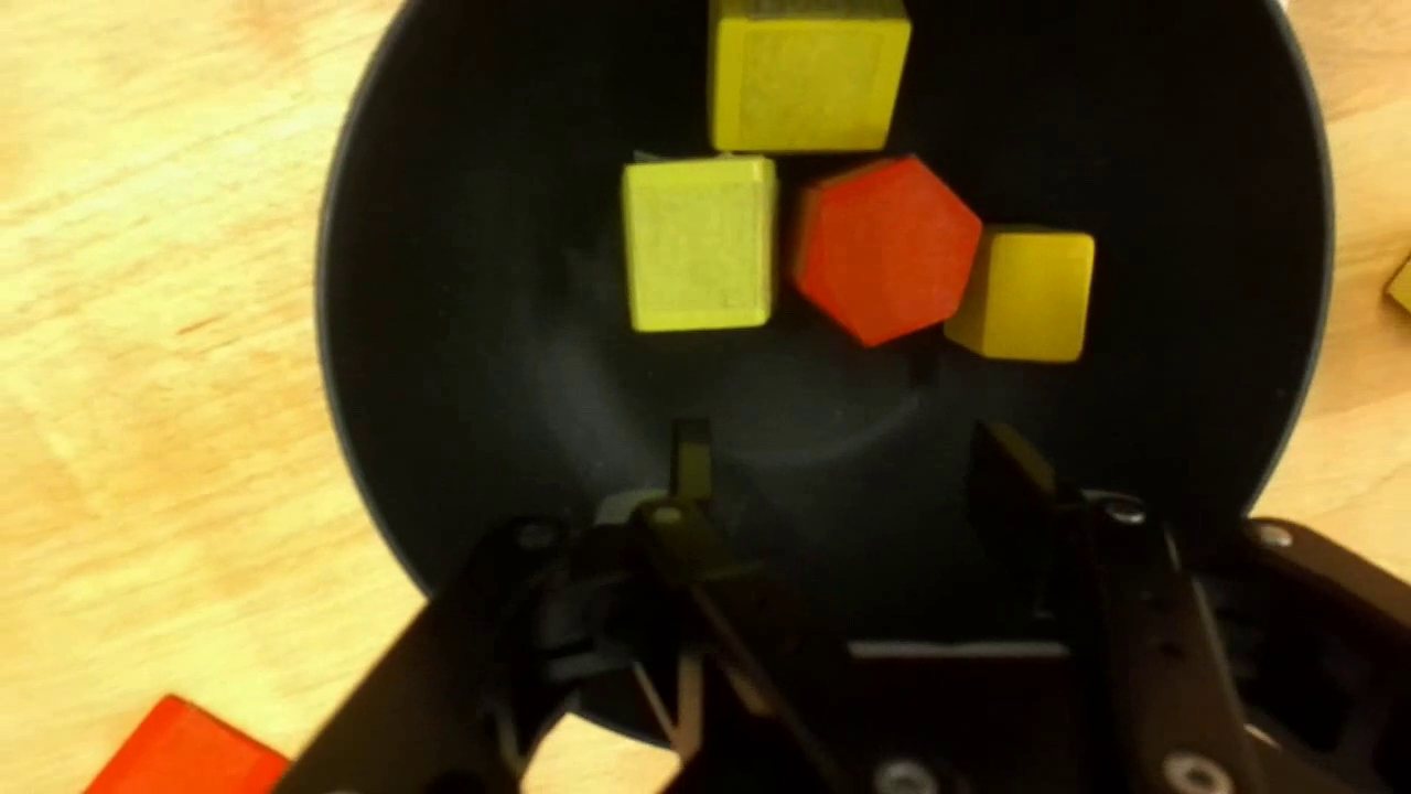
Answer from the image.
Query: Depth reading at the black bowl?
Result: About 16.5 centimetres from the camera.
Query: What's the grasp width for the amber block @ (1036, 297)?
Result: I'd estimate 2.5 centimetres.
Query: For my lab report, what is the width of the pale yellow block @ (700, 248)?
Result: roughly 3.1 centimetres
